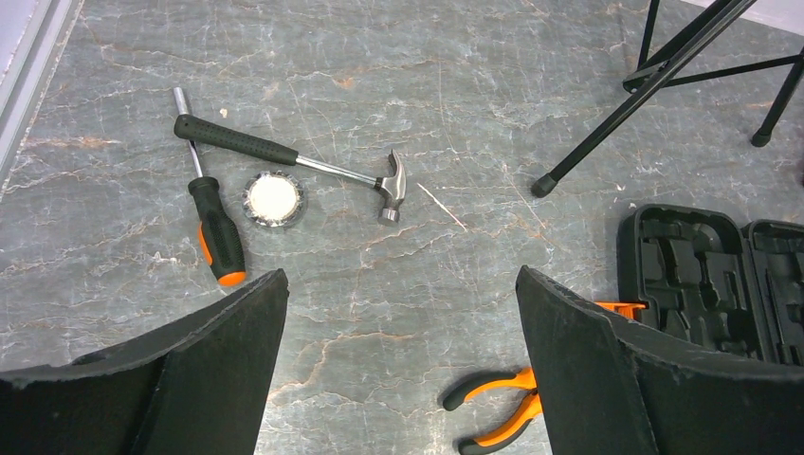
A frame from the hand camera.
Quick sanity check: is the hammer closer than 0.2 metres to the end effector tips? nope
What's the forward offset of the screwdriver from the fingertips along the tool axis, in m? 0.125
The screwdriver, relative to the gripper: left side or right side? left
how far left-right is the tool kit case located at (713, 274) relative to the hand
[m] right: 0.326
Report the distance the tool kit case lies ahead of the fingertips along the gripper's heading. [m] 0.156
